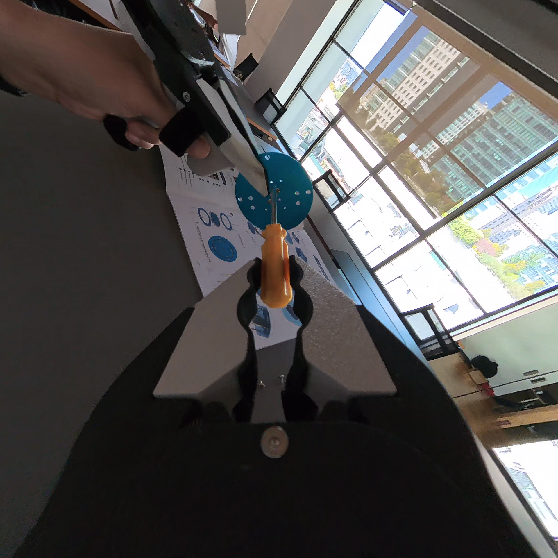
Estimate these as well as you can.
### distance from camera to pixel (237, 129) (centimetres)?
Looks like 20.0 centimetres.

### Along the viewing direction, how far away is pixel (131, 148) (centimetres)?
About 22.7 centimetres.

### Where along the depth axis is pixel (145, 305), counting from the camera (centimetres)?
Roughly 18.8 centimetres from the viewpoint.

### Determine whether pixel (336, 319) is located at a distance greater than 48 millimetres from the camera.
yes

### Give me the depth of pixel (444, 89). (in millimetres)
The depth is 2953 millimetres.

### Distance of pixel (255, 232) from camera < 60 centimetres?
yes

